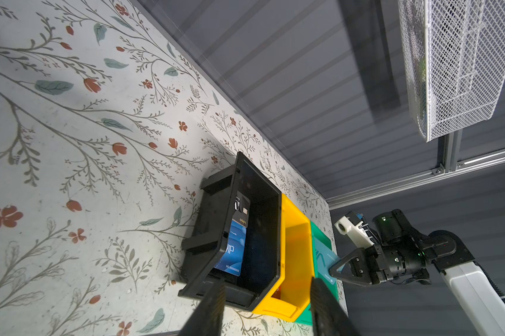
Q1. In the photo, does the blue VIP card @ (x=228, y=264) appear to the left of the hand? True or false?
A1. True.

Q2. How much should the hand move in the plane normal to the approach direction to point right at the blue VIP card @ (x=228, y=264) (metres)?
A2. It's 0.05 metres to the left and 0.15 metres down.

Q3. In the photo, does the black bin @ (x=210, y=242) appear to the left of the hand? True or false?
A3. True.

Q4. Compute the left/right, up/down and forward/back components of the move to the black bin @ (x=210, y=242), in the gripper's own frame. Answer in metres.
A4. The fingertips will meet the black bin @ (x=210, y=242) after a gripper-frame move of 0.06 metres to the left, 0.08 metres down and 0.11 metres forward.

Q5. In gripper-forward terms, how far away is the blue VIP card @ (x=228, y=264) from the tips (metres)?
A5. The blue VIP card @ (x=228, y=264): 0.14 metres.

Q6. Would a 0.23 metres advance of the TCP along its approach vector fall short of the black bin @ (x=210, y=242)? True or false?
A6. False.

